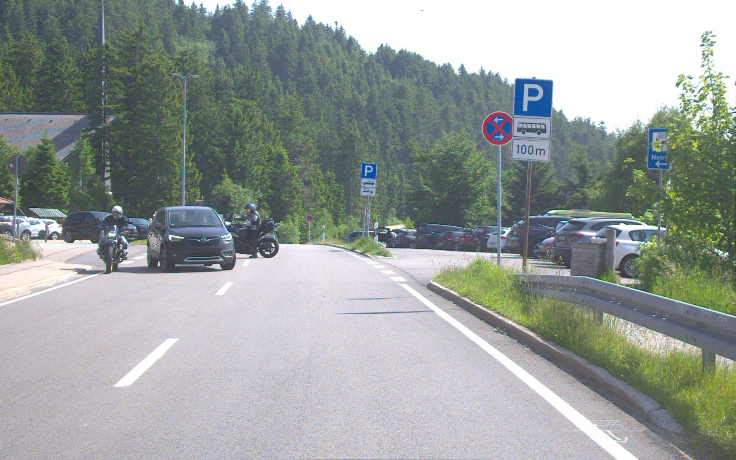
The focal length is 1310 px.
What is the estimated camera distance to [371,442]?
27.9 ft

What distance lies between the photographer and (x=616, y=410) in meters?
9.97

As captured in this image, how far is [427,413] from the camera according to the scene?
9804 mm

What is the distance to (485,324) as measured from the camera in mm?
17230

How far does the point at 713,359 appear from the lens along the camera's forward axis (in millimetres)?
9946

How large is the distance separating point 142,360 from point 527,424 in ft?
16.1

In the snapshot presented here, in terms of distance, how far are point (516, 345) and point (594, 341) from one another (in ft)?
6.15

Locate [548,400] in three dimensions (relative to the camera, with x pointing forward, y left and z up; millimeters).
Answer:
(10496, -1465, -1389)

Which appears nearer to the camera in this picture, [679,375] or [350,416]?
[350,416]

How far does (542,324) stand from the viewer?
15008 millimetres

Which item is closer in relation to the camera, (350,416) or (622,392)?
(350,416)

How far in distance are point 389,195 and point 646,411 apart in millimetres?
41002

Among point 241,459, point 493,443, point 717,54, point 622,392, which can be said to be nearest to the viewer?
point 241,459

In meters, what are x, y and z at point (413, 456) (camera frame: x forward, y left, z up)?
(8.14, -0.30, -1.42)

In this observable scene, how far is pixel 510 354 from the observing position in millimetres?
13721

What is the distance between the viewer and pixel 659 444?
28.2 feet

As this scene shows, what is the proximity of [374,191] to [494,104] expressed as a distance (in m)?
27.7

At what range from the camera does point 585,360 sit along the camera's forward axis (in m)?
12.2

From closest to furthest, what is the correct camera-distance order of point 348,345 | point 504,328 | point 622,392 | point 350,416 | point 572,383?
1. point 350,416
2. point 622,392
3. point 572,383
4. point 348,345
5. point 504,328

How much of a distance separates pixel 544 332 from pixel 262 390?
4767 mm

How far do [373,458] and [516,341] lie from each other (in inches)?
285

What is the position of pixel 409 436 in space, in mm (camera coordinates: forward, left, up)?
(8896, -300, -1422)

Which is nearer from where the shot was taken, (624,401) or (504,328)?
(624,401)
